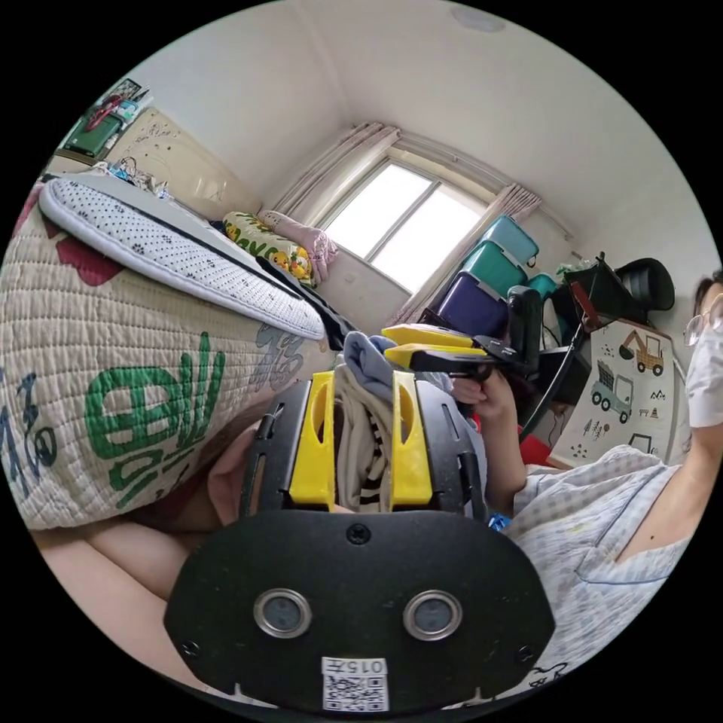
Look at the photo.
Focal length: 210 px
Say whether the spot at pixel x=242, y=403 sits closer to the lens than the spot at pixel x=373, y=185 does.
Yes.
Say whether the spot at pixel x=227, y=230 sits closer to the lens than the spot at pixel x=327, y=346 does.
No.
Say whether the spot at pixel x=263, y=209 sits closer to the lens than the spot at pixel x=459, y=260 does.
No.
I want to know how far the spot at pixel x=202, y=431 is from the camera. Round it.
1 foot.
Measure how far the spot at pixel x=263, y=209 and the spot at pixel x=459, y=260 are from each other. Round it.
10 feet.
